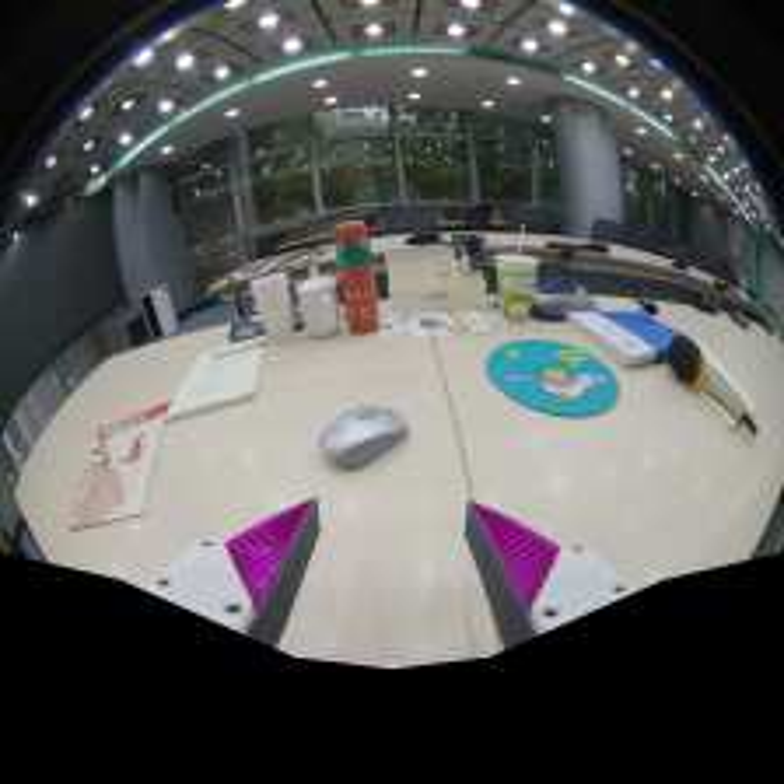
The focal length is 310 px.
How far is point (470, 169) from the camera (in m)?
4.170
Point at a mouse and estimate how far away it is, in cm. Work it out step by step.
Position in the image: (358, 435)
Endpoints: (329, 459), (393, 410)
Size in the image = √((393 - 329)² + (459 - 410)²) = 81 px
Actual size ≈ 8.9 cm
Distance from the camera = focal length · actual size / size in the image = 310 · 8.9 / 81 = 34.1 cm
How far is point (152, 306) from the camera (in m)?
3.105
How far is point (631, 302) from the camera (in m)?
0.711
